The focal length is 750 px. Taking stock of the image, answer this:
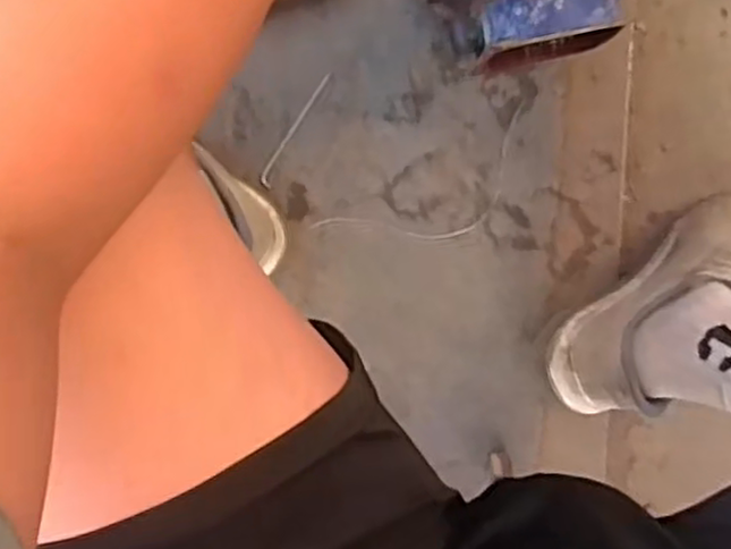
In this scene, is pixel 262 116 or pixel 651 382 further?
pixel 262 116

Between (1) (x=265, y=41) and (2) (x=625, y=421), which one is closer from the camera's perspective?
(1) (x=265, y=41)

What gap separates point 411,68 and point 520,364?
332mm

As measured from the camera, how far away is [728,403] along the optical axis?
652mm

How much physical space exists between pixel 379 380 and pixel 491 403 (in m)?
0.118

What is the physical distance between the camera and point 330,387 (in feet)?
1.300

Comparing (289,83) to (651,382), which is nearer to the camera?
(651,382)

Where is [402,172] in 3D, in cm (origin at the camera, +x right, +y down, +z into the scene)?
(3.6, -11.1, 80.3)

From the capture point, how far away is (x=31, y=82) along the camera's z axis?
0.166 meters

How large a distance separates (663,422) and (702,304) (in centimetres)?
21.2

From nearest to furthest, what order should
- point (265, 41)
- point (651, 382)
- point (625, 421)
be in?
point (651, 382)
point (265, 41)
point (625, 421)

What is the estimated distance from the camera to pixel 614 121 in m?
0.817

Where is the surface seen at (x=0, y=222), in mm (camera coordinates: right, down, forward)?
(-83, -12, 161)

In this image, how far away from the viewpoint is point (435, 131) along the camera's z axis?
2.624 ft

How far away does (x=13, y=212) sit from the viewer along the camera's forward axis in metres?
0.164

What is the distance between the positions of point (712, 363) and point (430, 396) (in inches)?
10.85

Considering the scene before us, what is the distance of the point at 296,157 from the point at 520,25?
32.7cm

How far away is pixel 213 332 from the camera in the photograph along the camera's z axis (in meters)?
0.320

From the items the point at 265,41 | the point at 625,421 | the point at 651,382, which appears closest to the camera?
the point at 651,382

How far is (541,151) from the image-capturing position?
2.650ft

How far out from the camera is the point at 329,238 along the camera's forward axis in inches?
31.65

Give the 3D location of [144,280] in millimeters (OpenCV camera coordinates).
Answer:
(-90, 2, 296)

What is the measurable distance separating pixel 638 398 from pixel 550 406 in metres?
0.160
